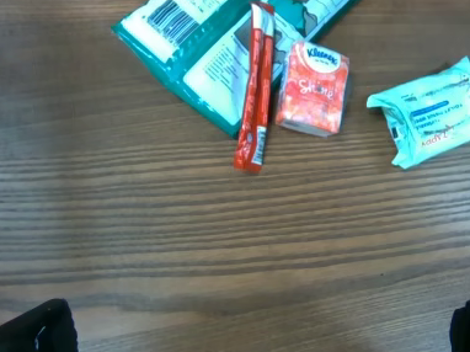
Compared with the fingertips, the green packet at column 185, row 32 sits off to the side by 7.3 cm to the left.
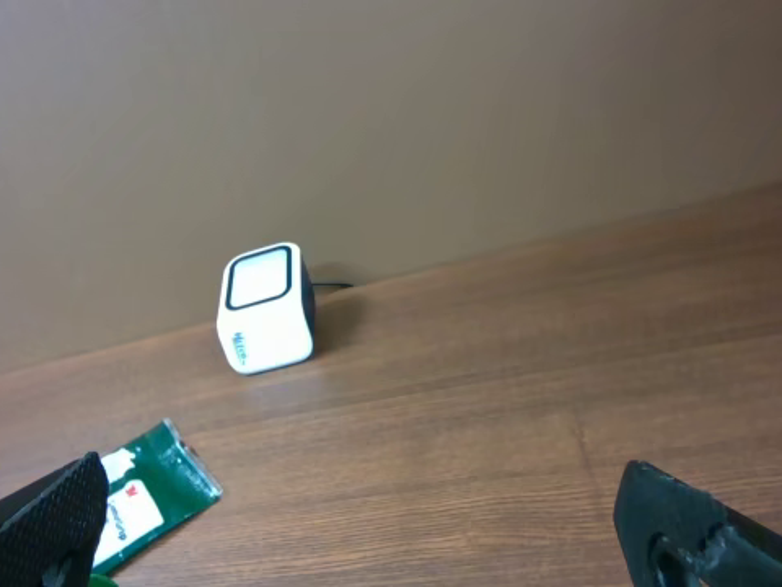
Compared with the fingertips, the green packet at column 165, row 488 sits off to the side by 15.1 cm to the left.
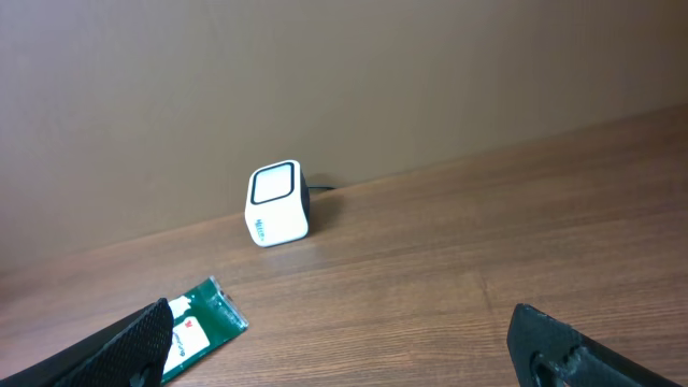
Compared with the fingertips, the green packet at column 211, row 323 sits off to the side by 15.0 cm to the left.
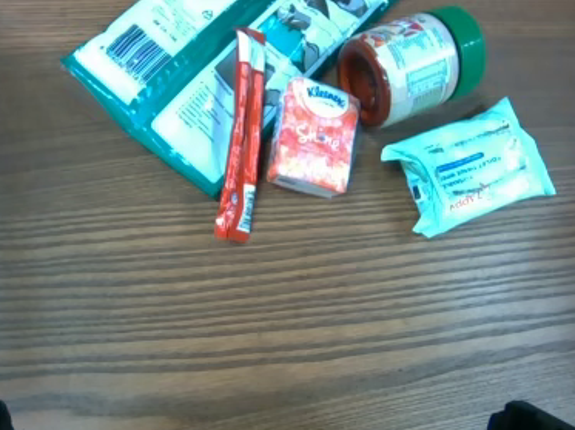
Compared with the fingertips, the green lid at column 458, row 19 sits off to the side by 13.7 cm to the right.
